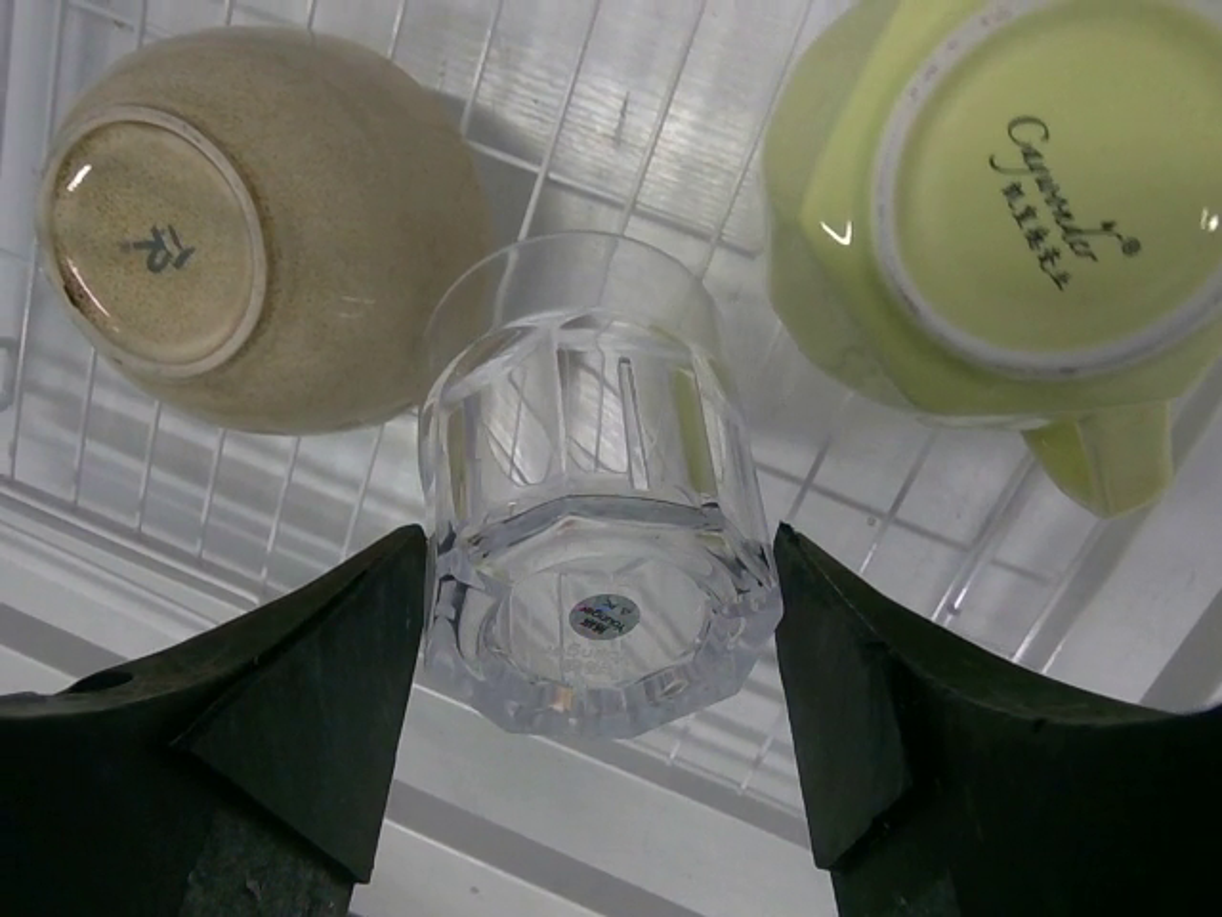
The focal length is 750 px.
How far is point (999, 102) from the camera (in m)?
0.092
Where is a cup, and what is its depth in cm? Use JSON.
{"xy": [608, 593], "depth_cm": 13.3}
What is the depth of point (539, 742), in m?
0.320
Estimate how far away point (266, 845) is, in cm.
8.3
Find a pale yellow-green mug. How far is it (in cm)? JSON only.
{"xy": [995, 172], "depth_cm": 9.4}
